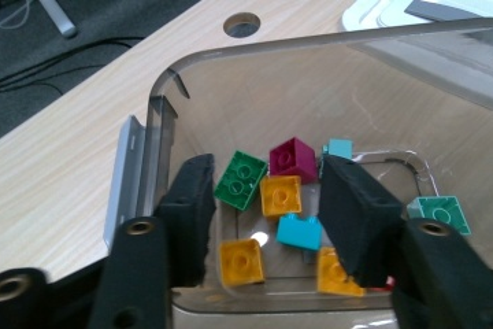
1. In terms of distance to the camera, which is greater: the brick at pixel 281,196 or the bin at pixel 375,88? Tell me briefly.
I'd go with the brick.
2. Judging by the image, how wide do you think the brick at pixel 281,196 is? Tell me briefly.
Roughly 3.4 cm.
